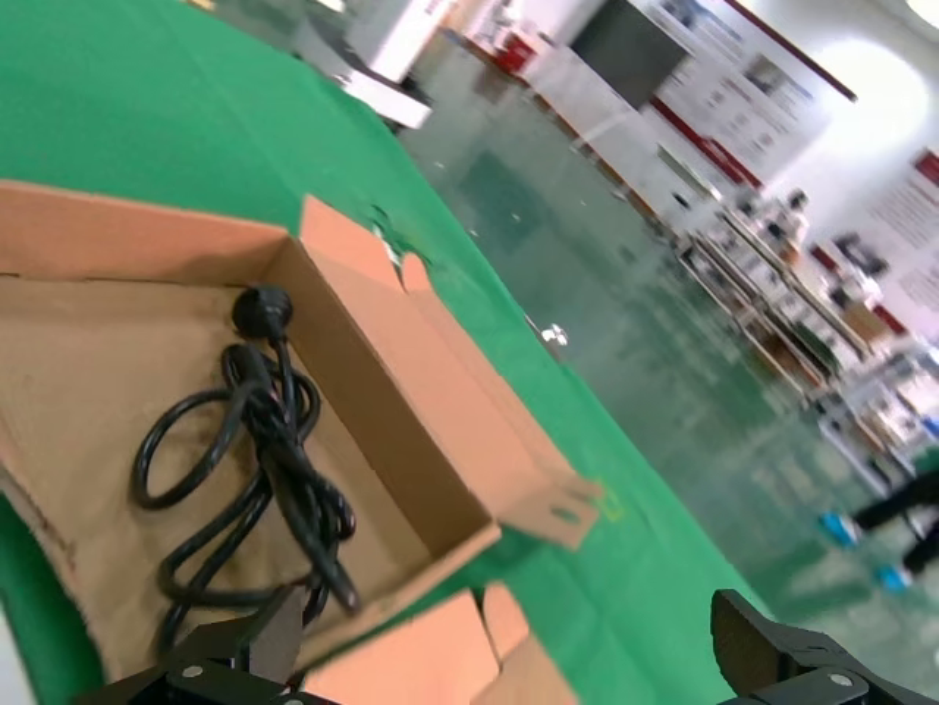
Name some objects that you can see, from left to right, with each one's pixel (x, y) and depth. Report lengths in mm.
- open cardboard box: [113, 313]; 308 mm
- black power cable: [278, 406]; 294 mm
- open cardboard box: [461, 651]; 276 mm
- dark gray display screen: [631, 53]; 6432 mm
- white poster board: [746, 97]; 5995 mm
- metal workbench: [765, 301]; 5797 mm
- white poster board: [895, 238]; 5343 mm

